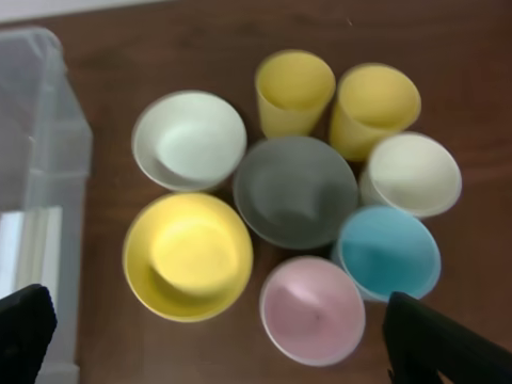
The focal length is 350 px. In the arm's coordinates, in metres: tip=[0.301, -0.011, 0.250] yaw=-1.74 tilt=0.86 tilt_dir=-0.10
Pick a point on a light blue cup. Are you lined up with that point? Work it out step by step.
Light blue cup: at (385, 251)
Going straight down, the gripper lands at: (234, 338)
Gap right in the picture ≈ 0.150 m
Gap up in the picture ≈ 0.078 m
Picture right, in the arm's axes = (cos(yaw), sin(yaw)) = (cos(-1.74), sin(-1.74)) = (-0.168, -0.986)
Picture up, in the arm's axes = (-sin(yaw), cos(yaw)) = (0.986, -0.168)
Move = gap right × picture right + gap up × picture up = 0.150 × (-0.168, -0.986) + 0.078 × (0.986, -0.168) = (0.052, -0.161) m
New position = tip + move = (0.301, -0.011) + (0.052, -0.161) = (0.353, -0.172) m
Distance to move = √(0.052² + (-0.161)²) = 0.169 m
Lined up (within 0.02 m)? 0.169 ≥ 0.02, so no
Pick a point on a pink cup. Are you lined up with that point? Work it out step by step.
Pink cup: at (309, 302)
Going straight down, the gripper lands at: (234, 338)
Gap right in the picture ≈ 0.075 m
Gap up in the picture ≈ 0.032 m
Picture right, in the arm's axes = (cos(yaw), sin(yaw)) = (cos(-1.74), sin(-1.74)) = (-0.168, -0.986)
Picture up, in the arm's axes = (-sin(yaw), cos(yaw)) = (0.986, -0.168)
Move = gap right × picture right + gap up × picture up = 0.075 × (-0.168, -0.986) + 0.032 × (0.986, -0.168) = (0.019, -0.079) m
New position = tip + move = (0.301, -0.011) + (0.019, -0.079) = (0.320, -0.090) m
Distance to move = √(0.019² + (-0.079)²) = 0.081 m
Lined up (within 0.02 m)? 0.081 ≥ 0.02, so no
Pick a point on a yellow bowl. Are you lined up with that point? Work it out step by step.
Yellow bowl: at (187, 243)
Going straight down, the gripper lands at: (234, 338)
Gap right in the picture ≈ -0.048 m
Gap up in the picture ≈ 0.092 m
Picture right, in the arm's axes = (cos(yaw), sin(yaw)) = (cos(-1.74), sin(-1.74)) = (-0.168, -0.986)
Picture up, in the arm's axes = (-sin(yaw), cos(yaw)) = (0.986, -0.168)
Move = gap right × picture right + gap up × picture up = -0.048 × (-0.168, -0.986) + 0.092 × (0.986, -0.168) = (0.099, 0.032) m
New position = tip + move = (0.301, -0.011) + (0.099, 0.032) = (0.400, 0.021) m
Distance to move = √(0.099² + 0.032²) = 0.104 m
Lined up (within 0.02 m)? 0.104 ≥ 0.02, so no
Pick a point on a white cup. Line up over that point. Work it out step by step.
White cup: at (189, 144)
Going straight down, the gripper lands at: (234, 338)
Gap right in the picture ≈ -0.050 m
Gap up in the picture ≈ 0.214 m
Picture right, in the arm's axes = (cos(yaw), sin(yaw)) = (cos(-1.74), sin(-1.74)) = (-0.168, -0.986)
Picture up, in the arm's axes = (-sin(yaw), cos(yaw)) = (0.986, -0.168)
Move = gap right × picture right + gap up × picture up = -0.050 × (-0.168, -0.986) + 0.214 × (0.986, -0.168) = (0.219, 0.013) m
New position = tip + move = (0.301, -0.011) + (0.219, 0.013) = (0.520, 0.002) m
Distance to move = √(0.219² + 0.013²) = 0.219 m
Lined up to begin with (within 0.02 m)? 0.219 ≥ 0.02, so no
